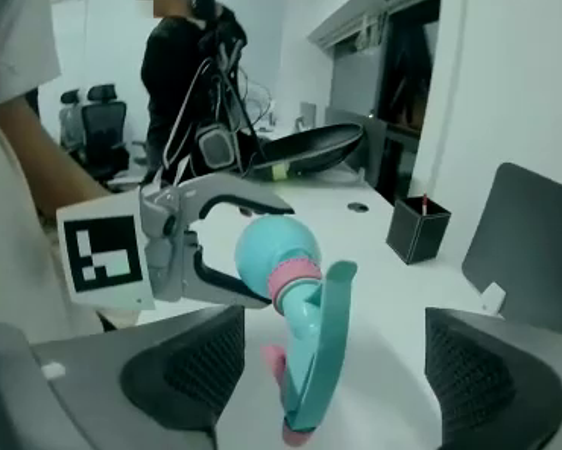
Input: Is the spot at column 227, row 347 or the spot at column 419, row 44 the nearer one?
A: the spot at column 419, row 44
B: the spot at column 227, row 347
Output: B
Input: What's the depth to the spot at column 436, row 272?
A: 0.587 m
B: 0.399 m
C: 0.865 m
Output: B
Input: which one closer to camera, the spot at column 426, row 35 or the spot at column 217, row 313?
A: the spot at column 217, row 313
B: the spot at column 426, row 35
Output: A
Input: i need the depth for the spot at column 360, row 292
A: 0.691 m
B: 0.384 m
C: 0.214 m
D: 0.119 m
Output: B
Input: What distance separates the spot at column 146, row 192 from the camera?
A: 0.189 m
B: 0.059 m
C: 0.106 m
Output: A
